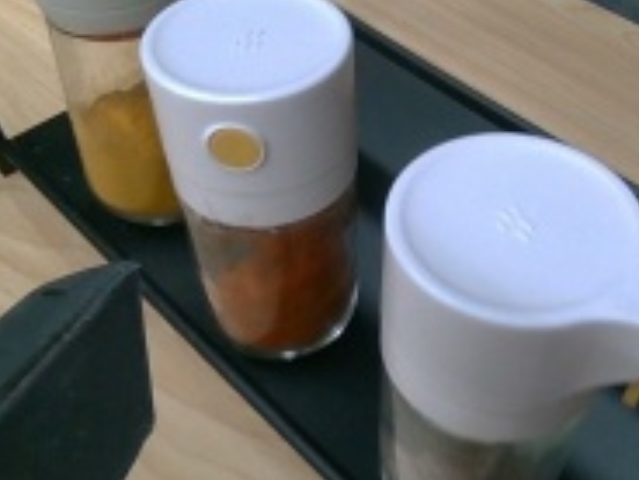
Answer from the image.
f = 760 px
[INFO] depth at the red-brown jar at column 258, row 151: 8 in
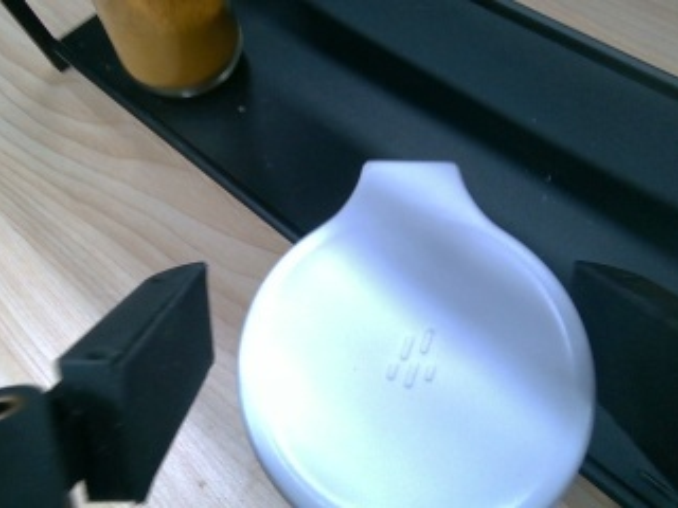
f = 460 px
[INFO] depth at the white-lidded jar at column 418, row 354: 3 in
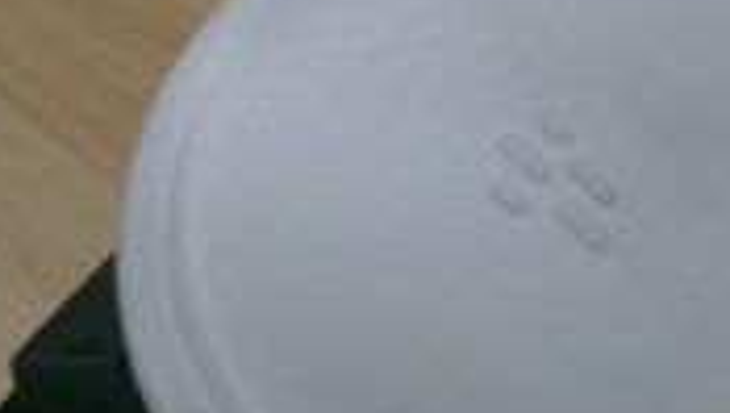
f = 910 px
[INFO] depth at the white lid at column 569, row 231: 2 in
